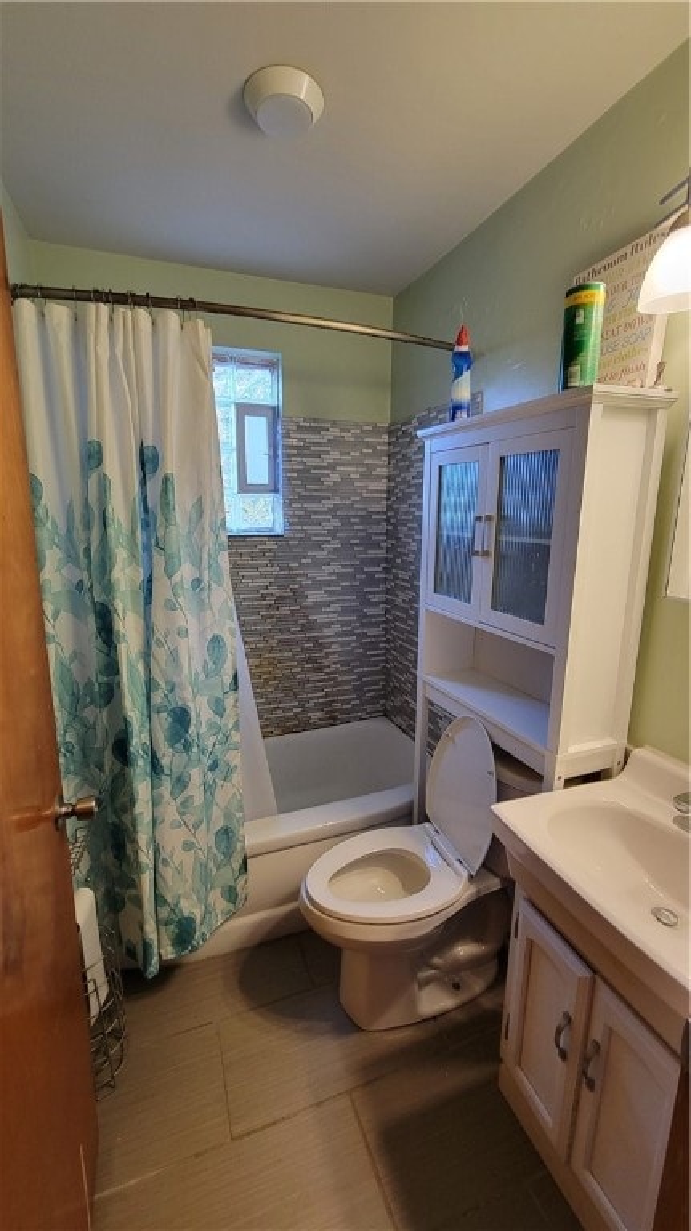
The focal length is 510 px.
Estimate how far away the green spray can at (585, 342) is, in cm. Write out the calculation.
Endpoints: (586, 281), (577, 388)
Physical size ≈ 22.6 cm
Size in the image = √((586 − 577)² + (388 − 281)²) = 107 px
Depth = focal length × physical size ÷ size in the image = 510 × 22.6 ÷ 107 = 107.7 cm
